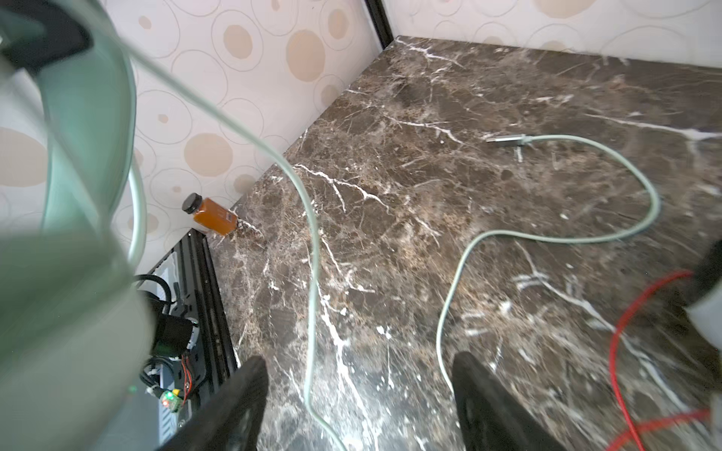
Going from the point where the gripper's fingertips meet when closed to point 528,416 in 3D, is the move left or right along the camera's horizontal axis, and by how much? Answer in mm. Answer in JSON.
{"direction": "right", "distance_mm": 44}

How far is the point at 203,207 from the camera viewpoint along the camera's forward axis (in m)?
0.534

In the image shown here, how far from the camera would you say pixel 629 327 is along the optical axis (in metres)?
0.227

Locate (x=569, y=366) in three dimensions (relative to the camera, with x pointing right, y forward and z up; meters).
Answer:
(0.192, 0.233, -0.125)

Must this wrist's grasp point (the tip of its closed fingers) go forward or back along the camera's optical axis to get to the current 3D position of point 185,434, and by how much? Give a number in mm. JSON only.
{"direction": "back", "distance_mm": 35}

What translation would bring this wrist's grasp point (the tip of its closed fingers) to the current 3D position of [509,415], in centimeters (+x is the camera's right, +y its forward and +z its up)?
(3.9, -3.0, 0.4)

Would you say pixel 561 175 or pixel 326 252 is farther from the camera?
pixel 326 252

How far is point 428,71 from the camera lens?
0.541 metres

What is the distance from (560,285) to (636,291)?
56 mm

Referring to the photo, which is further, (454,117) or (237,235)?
(237,235)

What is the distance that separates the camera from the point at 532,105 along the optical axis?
0.382 metres

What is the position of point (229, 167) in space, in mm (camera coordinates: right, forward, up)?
(-347, 667, 136)

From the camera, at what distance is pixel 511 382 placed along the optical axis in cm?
24.6

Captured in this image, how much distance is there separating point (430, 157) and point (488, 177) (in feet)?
0.331

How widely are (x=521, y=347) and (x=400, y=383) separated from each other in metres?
0.133

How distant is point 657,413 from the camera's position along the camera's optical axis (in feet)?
0.649

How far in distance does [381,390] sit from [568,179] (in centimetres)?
32.7

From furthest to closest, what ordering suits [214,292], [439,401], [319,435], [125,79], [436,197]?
1. [214,292]
2. [436,197]
3. [319,435]
4. [439,401]
5. [125,79]

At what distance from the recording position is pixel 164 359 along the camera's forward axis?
492 millimetres

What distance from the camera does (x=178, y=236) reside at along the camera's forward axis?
68.4 centimetres

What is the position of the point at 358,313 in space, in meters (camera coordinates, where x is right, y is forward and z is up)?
(-0.003, 0.353, -0.120)

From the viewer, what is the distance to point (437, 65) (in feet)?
1.754

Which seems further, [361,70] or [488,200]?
[361,70]

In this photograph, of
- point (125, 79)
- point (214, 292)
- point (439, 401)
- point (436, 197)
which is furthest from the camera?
point (214, 292)

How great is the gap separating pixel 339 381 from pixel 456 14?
65.0 centimetres

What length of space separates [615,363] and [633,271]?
84 mm

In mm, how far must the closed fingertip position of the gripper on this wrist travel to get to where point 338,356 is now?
271
